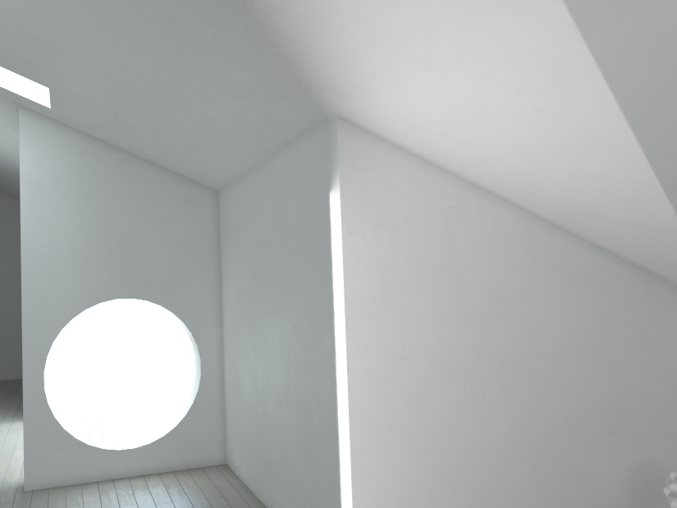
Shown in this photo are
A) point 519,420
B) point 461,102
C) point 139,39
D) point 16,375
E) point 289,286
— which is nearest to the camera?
point 461,102

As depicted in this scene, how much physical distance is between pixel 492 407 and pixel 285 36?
7.86 ft

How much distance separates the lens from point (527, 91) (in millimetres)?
2947

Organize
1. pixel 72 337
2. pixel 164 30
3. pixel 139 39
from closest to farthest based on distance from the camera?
pixel 164 30 → pixel 139 39 → pixel 72 337

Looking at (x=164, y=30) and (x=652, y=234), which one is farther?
(x=652, y=234)

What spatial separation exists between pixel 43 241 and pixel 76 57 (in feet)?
7.99

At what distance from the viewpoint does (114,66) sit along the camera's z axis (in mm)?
4550

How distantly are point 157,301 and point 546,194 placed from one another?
411 centimetres

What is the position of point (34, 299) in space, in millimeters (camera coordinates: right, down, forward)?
(-2674, 402, 6512)

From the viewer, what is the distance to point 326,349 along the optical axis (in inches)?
167

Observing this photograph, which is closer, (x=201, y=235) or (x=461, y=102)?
(x=461, y=102)

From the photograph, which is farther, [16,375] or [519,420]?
[16,375]

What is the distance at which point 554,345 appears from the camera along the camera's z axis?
4402 mm

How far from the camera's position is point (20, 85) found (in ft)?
20.2

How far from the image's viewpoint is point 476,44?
8.98 feet

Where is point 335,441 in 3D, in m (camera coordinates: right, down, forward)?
(-0.02, 1.06, 4.13)

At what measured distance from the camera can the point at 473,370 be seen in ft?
13.8

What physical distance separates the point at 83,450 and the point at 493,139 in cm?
489

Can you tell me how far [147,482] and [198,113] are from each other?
3441 millimetres

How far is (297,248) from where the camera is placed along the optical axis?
15.5ft

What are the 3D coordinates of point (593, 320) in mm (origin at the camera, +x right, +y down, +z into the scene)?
(1599, 417, 4512)

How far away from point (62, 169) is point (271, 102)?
3.24 m

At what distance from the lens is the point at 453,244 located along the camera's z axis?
419 centimetres
